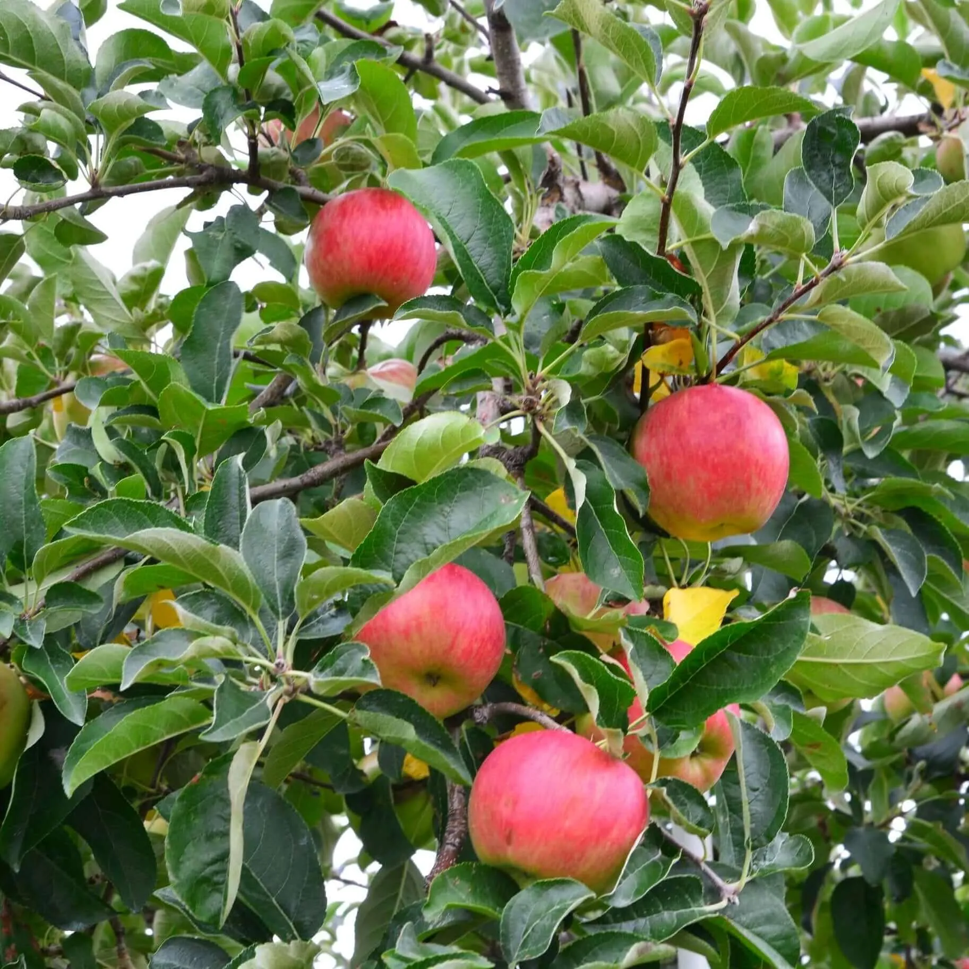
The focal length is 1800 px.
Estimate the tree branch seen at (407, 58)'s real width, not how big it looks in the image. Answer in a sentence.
I'd estimate 9 millimetres.

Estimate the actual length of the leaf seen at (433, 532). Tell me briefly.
Roughly 76 millimetres.

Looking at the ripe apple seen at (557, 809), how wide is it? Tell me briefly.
Around 72 millimetres, I'd say.

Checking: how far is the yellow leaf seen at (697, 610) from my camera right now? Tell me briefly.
Roughly 852 millimetres.

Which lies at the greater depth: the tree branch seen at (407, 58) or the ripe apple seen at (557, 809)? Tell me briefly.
The tree branch, I'd say.

